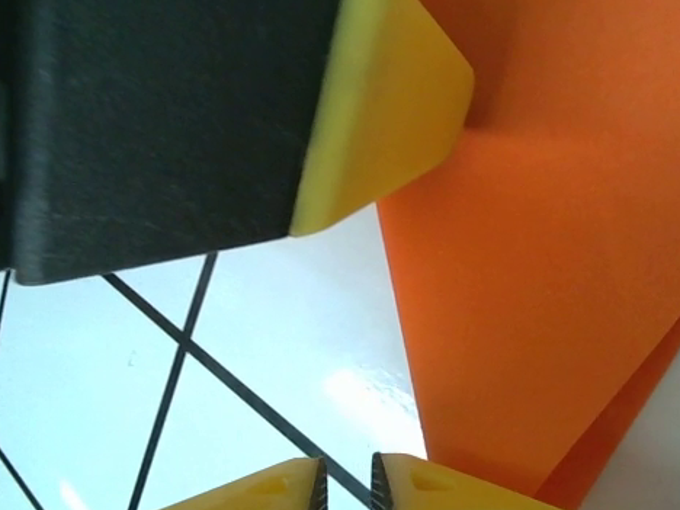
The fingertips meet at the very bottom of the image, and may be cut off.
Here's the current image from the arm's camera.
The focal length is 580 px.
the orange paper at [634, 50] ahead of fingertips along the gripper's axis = 0.029 meters.
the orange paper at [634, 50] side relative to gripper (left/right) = Right.
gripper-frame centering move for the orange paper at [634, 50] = Right: 0.045 meters / up: 0.064 meters.
